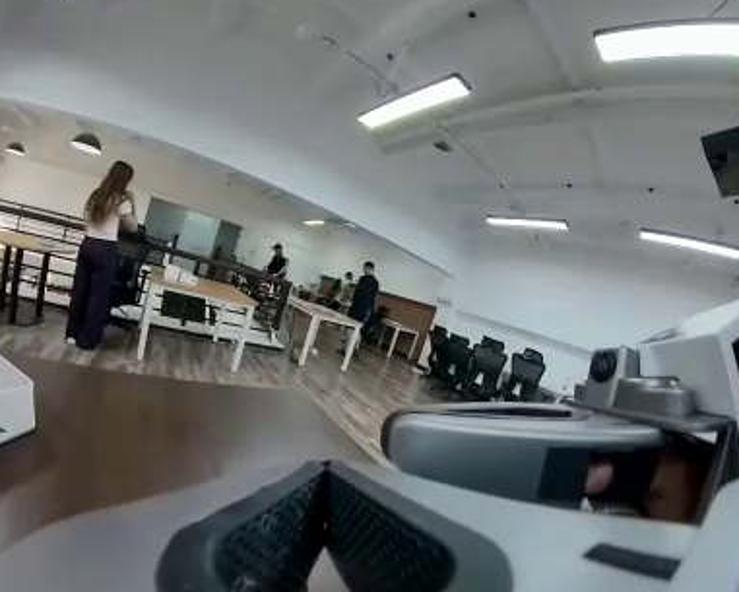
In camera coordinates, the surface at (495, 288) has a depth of 5.24 m.
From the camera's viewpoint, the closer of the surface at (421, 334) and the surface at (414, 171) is the surface at (414, 171).
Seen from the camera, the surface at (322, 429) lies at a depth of 0.70 m.
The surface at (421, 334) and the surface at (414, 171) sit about 3.05 m from each other.
